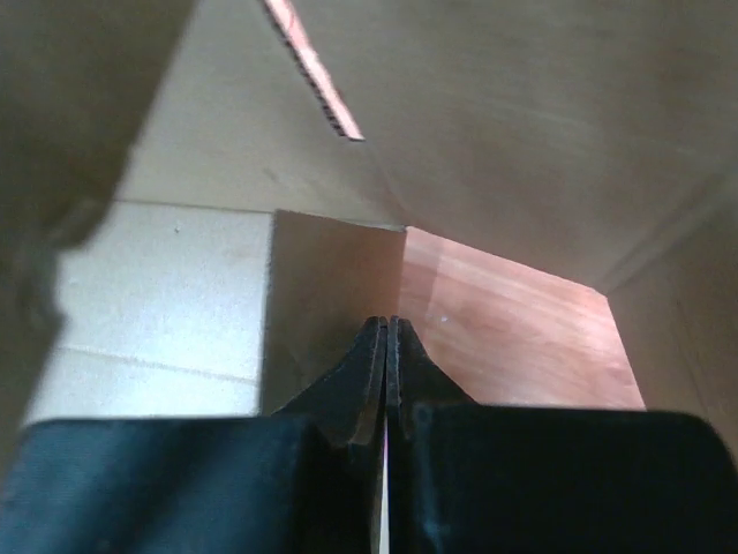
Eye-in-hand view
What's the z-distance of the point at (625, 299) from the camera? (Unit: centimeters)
15.8
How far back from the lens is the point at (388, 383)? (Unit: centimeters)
9.7
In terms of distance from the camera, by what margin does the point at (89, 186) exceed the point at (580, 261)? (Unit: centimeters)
4.9
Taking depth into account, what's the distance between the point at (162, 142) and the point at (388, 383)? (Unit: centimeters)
12.8
